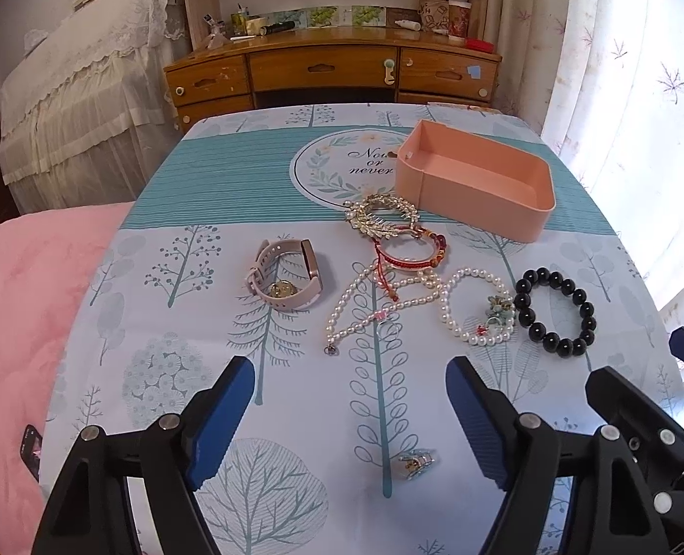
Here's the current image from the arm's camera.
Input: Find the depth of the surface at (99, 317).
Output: approx. 239 millimetres
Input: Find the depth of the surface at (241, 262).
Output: approx. 274 millimetres
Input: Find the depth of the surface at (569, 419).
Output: approx. 166 millimetres
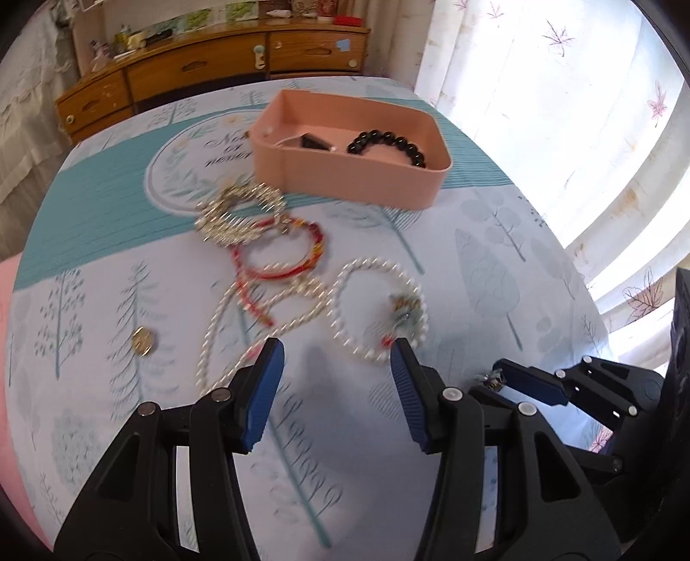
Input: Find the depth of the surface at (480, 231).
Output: approx. 224 millimetres
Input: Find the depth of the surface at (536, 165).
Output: approx. 341 millimetres
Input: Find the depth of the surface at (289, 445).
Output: approx. 123 millimetres
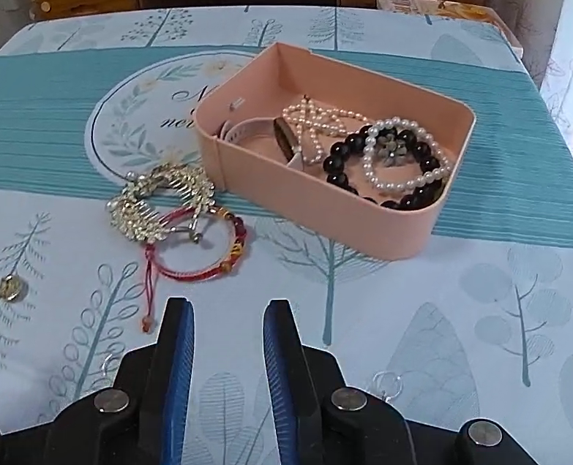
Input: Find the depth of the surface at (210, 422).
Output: approx. 214 millimetres
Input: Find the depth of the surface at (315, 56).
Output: approx. 343 millimetres
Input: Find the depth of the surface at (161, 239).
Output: approx. 276 millimetres
